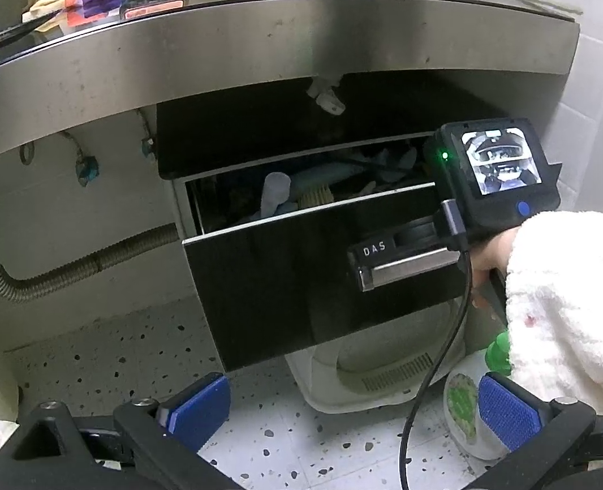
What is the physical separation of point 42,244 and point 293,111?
722 millimetres

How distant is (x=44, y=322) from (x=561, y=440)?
1.206m

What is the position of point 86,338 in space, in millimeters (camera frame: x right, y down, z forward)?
(-574, 231, 994)

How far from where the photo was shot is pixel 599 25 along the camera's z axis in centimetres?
34.4

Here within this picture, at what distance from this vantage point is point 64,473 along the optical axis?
0.061 m

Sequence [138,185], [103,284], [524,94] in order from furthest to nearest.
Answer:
1. [103,284]
2. [138,185]
3. [524,94]

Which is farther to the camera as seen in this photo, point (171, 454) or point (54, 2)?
point (54, 2)

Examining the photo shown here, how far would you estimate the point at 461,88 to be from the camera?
24.16 inches

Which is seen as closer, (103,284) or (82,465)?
(82,465)

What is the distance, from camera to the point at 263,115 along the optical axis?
52.6 cm

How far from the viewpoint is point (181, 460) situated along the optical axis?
0.072 m

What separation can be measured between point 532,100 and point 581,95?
0.087 metres

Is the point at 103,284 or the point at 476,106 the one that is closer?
the point at 476,106

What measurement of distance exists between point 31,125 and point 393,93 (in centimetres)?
49.1

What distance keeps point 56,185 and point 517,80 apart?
909 mm

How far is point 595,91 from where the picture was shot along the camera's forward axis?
1.256 ft

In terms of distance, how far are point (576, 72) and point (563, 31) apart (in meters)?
0.060

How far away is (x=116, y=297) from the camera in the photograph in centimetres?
107.6

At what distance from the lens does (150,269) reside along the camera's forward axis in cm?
107.7

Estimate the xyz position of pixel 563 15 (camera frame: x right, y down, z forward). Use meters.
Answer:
(0.306, -0.293, 0.388)

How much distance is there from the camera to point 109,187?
2.891ft

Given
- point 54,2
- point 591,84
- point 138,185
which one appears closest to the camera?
point 591,84

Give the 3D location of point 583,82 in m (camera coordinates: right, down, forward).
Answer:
(0.327, -0.204, 0.396)
